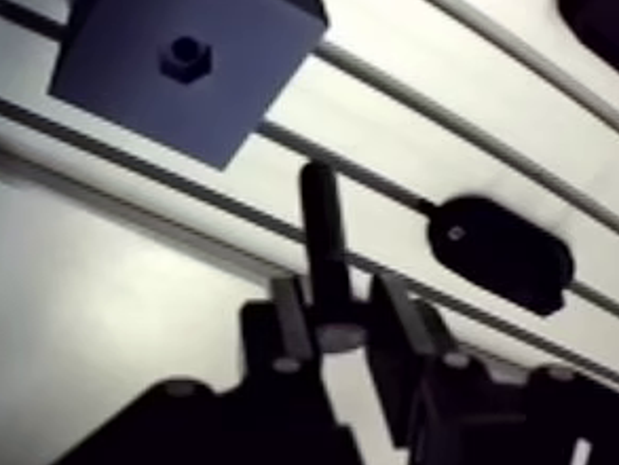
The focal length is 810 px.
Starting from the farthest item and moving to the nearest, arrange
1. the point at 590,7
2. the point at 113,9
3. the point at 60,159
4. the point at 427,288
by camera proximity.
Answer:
the point at 427,288 > the point at 60,159 > the point at 590,7 > the point at 113,9

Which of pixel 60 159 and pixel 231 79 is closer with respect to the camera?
pixel 231 79

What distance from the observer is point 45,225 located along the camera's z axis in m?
0.396

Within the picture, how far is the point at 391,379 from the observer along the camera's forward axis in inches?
6.08

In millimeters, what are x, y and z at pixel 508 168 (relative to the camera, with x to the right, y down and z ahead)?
(105, -33, 419)

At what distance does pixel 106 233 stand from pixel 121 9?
167 mm

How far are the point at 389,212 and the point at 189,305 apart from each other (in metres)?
0.122

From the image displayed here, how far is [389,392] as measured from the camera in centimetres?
15.6

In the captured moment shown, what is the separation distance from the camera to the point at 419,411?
140 millimetres

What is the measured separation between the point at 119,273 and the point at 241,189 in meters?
0.082

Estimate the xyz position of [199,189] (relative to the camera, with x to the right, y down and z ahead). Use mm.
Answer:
(-56, -22, 414)

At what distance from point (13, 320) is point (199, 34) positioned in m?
0.244

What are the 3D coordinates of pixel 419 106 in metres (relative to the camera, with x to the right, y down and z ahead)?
(0.055, -0.062, 0.396)

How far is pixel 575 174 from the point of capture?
42.7 cm

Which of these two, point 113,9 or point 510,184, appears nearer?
point 113,9

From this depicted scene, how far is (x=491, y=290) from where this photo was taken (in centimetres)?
43.3

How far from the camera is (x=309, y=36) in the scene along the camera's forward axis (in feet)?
0.909

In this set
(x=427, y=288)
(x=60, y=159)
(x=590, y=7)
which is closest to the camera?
(x=590, y=7)

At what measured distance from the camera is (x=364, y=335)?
17.4 centimetres

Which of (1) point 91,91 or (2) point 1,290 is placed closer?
(1) point 91,91

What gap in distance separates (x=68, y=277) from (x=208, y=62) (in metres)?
0.189

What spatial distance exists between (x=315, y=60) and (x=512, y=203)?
5.67 inches

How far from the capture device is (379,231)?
1.442ft
